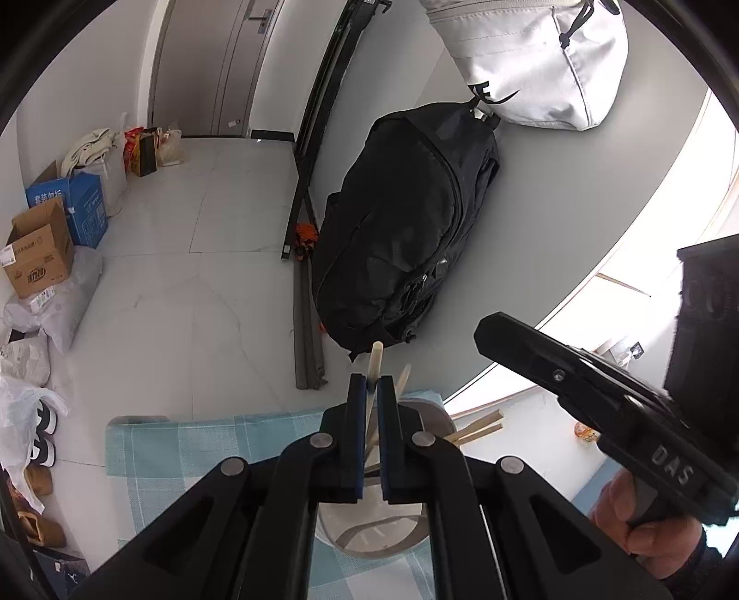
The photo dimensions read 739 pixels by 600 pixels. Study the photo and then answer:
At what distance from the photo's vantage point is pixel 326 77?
4.352 ft

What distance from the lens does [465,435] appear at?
179mm

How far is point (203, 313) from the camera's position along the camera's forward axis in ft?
2.633

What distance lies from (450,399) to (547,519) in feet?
1.553

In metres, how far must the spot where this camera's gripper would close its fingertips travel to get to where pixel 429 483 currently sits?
0.070

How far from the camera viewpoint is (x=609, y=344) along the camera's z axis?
123.7 centimetres

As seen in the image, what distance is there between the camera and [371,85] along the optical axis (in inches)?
27.66

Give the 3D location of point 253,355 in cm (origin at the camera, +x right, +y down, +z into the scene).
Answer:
(-33.9, 11.7, 78.4)

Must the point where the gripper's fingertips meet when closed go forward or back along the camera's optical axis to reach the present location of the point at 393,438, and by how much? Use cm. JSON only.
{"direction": "back", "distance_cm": 5.3}

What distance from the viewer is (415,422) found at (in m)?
0.089

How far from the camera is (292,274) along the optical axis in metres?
1.026

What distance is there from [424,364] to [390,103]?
679 mm

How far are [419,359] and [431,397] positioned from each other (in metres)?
0.168

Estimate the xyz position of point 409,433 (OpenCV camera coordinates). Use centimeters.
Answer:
(1.2, 3.6, 8.1)

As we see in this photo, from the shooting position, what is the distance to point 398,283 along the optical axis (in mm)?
406

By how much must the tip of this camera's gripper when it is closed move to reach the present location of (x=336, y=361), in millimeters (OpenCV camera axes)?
(-100, 107, 731)

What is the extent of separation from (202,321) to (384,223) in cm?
69.5

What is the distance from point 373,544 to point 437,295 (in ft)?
1.355

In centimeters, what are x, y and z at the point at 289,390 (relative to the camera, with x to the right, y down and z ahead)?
(-22.3, 21.2, 76.0)

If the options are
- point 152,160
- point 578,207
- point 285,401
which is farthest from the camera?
point 152,160

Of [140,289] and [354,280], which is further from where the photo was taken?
[140,289]

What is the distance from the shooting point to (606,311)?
466mm

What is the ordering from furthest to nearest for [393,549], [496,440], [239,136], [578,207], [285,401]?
[239,136], [496,440], [285,401], [578,207], [393,549]

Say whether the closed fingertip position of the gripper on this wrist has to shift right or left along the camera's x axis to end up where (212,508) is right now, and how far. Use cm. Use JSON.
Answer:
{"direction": "left", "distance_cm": 3.6}

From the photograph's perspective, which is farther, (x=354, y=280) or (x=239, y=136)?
(x=239, y=136)

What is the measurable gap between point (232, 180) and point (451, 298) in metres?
1.417

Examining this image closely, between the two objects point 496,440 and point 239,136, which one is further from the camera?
point 239,136
